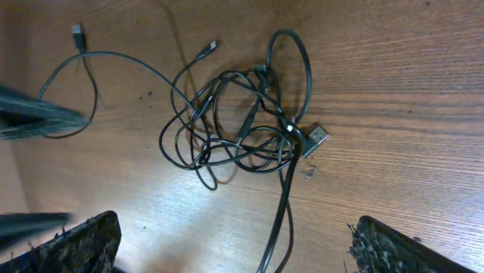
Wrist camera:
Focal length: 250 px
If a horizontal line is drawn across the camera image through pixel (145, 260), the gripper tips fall above it.
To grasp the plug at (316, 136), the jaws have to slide right.
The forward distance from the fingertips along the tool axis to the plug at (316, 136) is 5.3 inches.
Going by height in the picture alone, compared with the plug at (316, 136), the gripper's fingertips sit lower.
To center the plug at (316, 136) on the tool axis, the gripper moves 2.7 inches right and 0.9 inches down.
